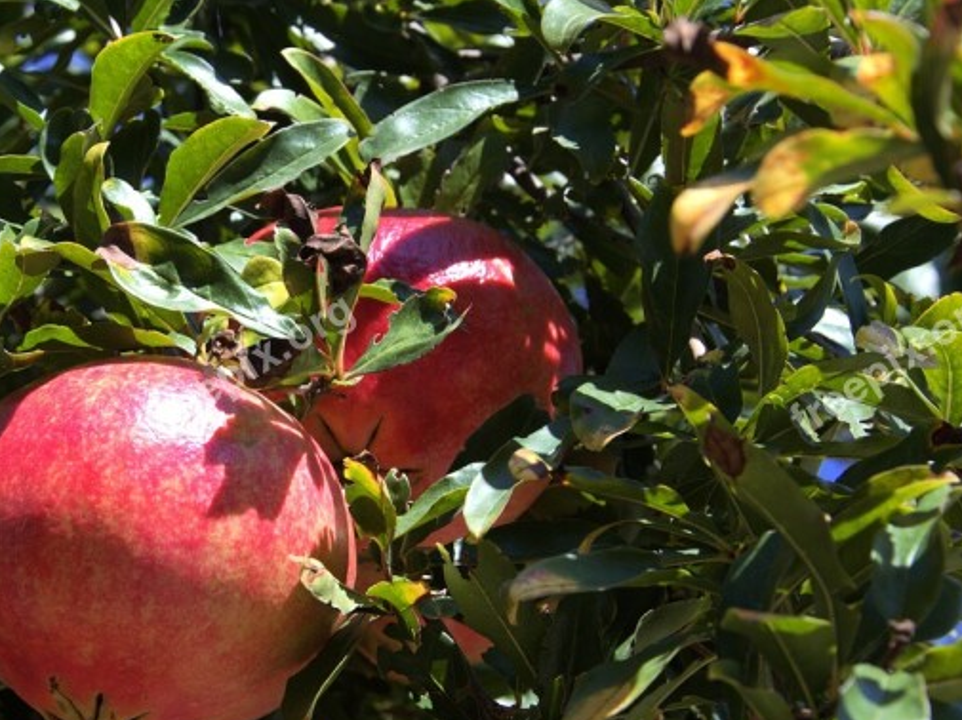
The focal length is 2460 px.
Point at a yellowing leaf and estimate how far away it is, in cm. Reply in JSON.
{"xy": [821, 164], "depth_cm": 47.0}
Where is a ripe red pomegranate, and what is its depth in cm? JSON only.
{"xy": [136, 549], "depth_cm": 52.1}
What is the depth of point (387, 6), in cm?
75.3
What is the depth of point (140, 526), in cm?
52.2
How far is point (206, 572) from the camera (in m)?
0.526
